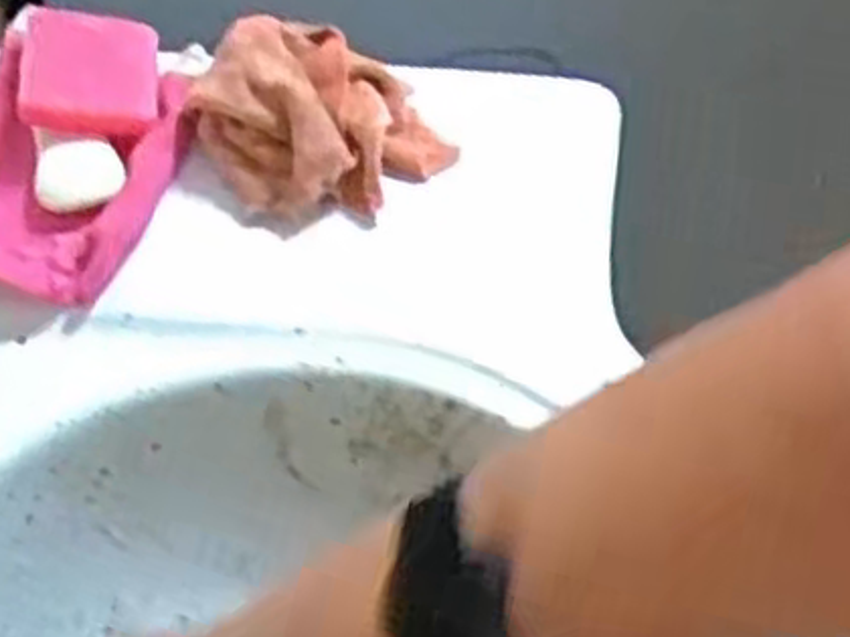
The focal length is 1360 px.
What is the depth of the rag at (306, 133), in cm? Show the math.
Edges: (225, 33), (377, 215)
True span ≈ 10.4 cm
Span in pixels = √((377 - 225)² + (215 - 33)²) = 237 px
Depth = focal length × true span / span in pixels = 1360 × 10.4 / 237 = 59.7 cm
